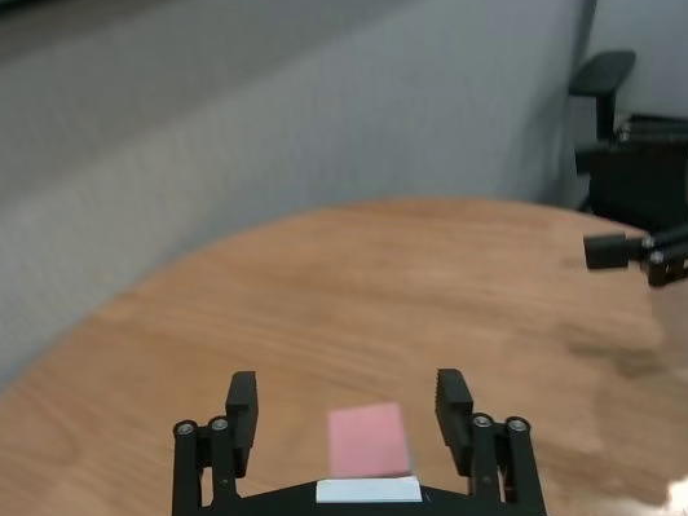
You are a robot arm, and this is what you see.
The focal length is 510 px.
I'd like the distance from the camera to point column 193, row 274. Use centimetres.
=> about 45.7 centimetres
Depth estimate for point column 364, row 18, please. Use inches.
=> about 23.8 inches
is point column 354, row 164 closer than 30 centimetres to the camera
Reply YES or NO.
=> NO
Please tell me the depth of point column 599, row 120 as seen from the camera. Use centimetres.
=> about 113.5 centimetres
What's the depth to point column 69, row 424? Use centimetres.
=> about 34.2 centimetres
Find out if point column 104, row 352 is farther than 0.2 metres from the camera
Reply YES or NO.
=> YES
